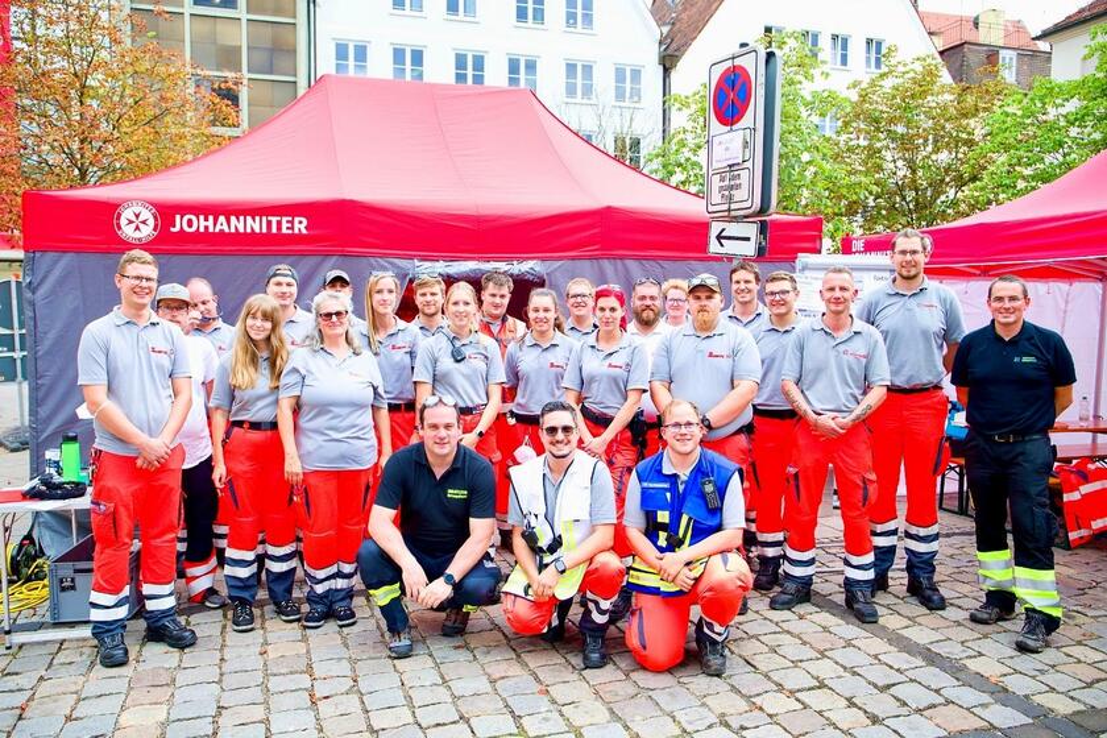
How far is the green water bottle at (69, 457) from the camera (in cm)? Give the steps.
Opposite edges: (71, 432), (71, 481)
Physical size: about 26.4 cm
Size in the image = 481 - 432 = 49 px
Focal length: about 890 px
Depth = focal length * physical size / size in the image = 890 * 26.4 / 49 = 479.5 cm
